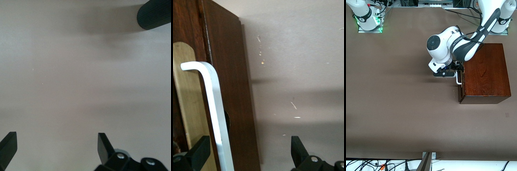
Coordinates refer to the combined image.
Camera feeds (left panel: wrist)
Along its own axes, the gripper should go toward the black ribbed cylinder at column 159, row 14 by 0.275 m to the right and 0.235 m up.
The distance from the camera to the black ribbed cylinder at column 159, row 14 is 0.390 m.
